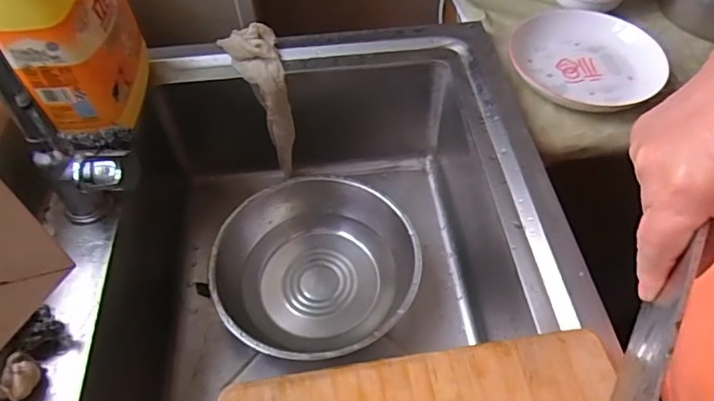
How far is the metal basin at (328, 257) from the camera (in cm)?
70.7
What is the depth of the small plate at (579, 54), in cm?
71.3
